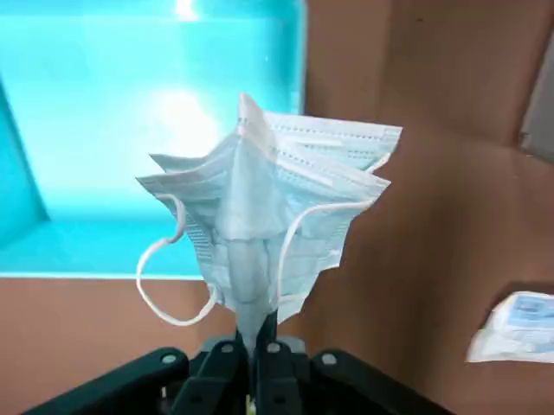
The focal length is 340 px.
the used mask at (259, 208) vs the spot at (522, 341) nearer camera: the used mask at (259, 208)
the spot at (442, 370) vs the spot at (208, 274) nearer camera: the spot at (208, 274)
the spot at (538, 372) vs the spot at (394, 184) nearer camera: the spot at (394, 184)
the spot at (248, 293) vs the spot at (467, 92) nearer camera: the spot at (248, 293)
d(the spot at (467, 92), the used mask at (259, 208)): 306 mm
